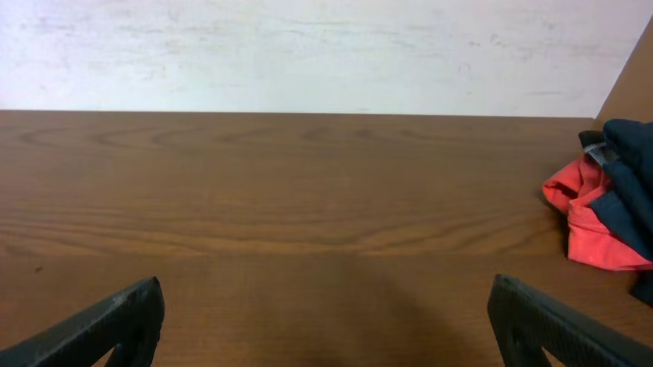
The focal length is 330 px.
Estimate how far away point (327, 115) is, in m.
0.605
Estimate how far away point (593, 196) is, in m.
0.326
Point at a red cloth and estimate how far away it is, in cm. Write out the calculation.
Location: (579, 184)
Edge pixels: (563, 169), (615, 270)
Span in pixels = sqrt((615 - 563)**2 + (270 - 169)**2) = 114 px
Real span ~ 11.8 cm
Depth = focal length * real span / span in pixels = 330 * 11.8 / 114 = 34.2 cm
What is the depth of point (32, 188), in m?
0.402
